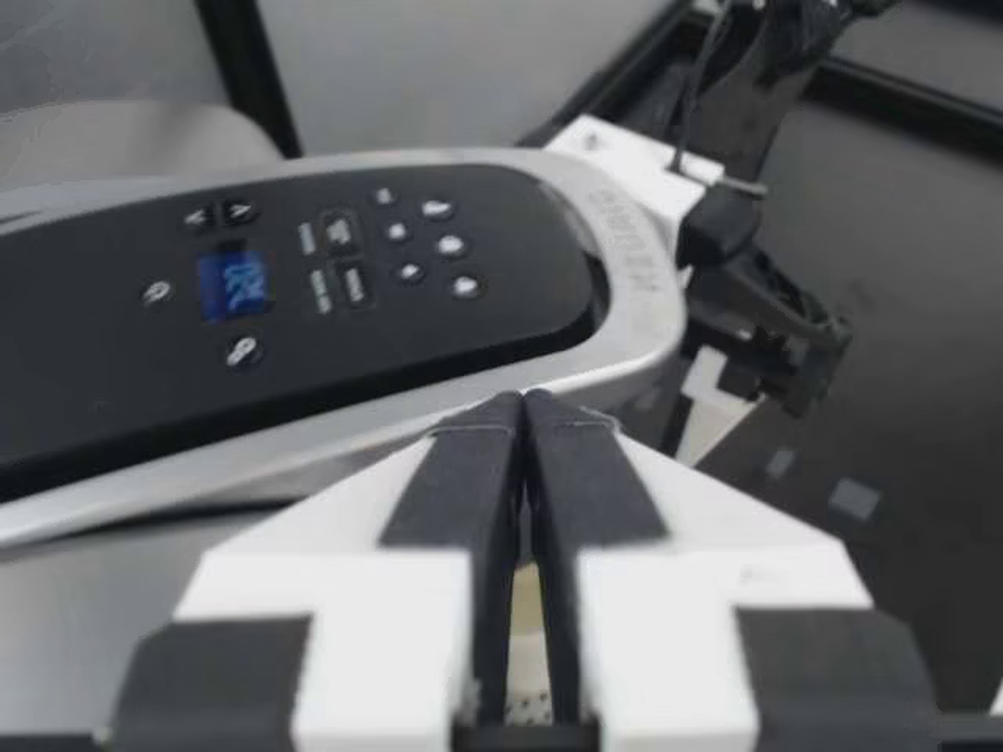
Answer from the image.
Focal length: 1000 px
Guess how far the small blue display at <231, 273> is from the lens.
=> Approx. 0.264 metres.
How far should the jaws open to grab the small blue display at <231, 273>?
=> Approx. 0.017 metres.
